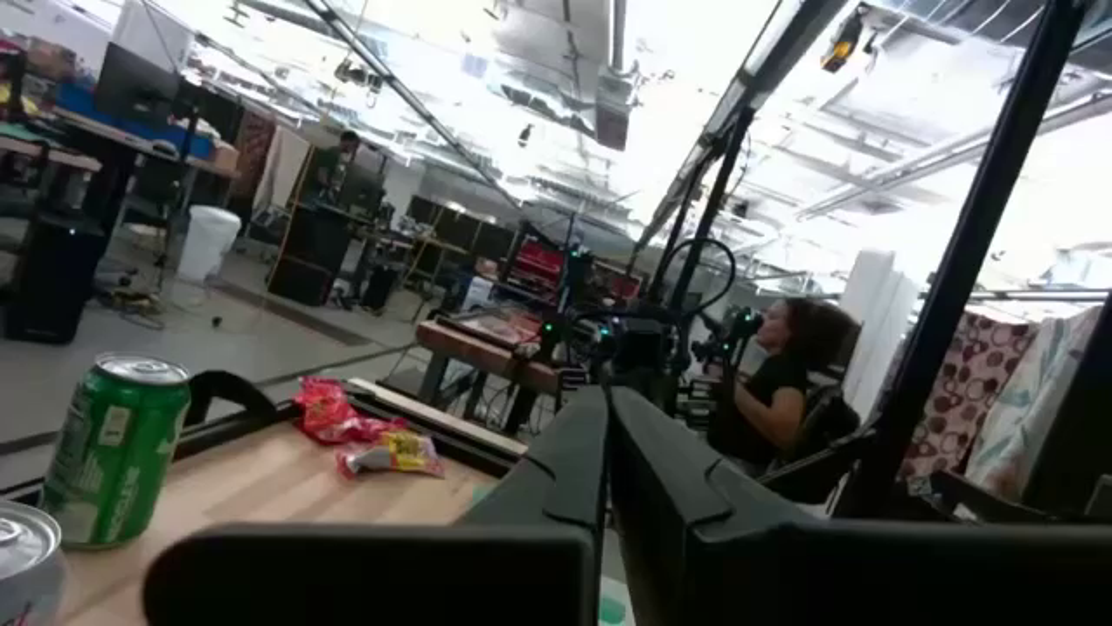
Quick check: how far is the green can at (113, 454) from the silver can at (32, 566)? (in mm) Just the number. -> 194
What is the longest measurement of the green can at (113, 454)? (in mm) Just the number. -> 127
